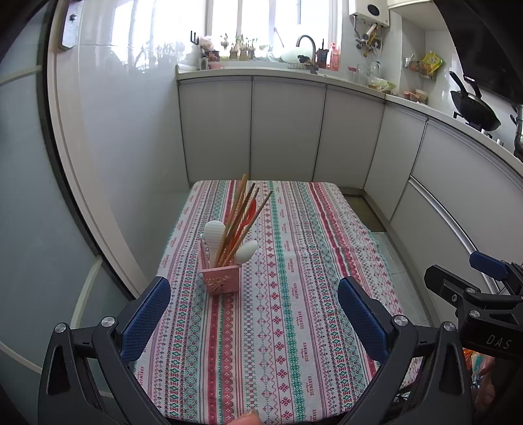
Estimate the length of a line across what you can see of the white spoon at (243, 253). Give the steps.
Real span: about 5.0 cm
Edges: (237, 263), (253, 240)
Span in the image = sqrt((253 - 237)^2 + (263 - 240)^2) = 28 px
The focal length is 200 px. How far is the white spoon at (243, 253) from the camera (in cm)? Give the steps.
Distance = focal length * real span / span in the image = 200 * 5.0 / 28 = 35.7 cm
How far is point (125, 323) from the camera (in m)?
0.07
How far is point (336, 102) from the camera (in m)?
0.92
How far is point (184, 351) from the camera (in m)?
0.30
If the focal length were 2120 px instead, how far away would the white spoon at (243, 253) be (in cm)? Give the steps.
Distance = focal length * real span / span in the image = 2120 * 5.0 / 28 = 378.6 cm
